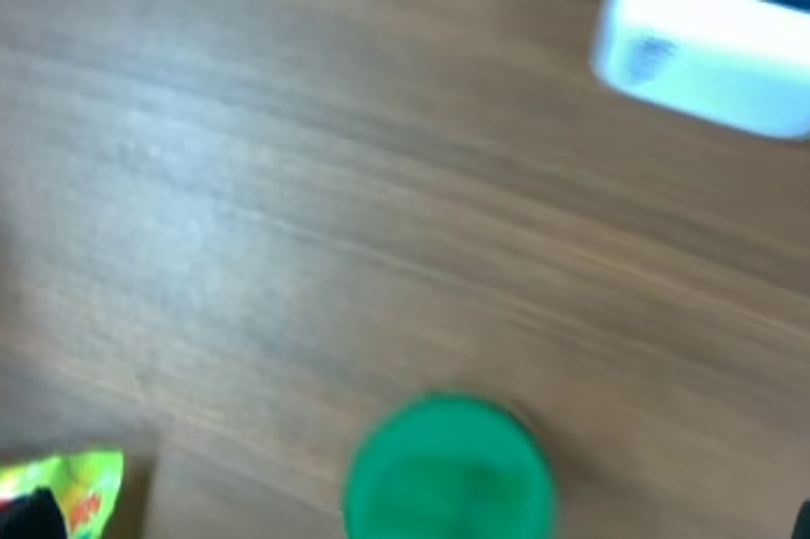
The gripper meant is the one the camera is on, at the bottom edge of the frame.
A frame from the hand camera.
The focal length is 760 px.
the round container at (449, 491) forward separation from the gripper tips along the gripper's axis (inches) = 4.4
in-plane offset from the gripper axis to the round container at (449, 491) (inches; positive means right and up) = 0.3, -3.6
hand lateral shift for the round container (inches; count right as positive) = 0.3
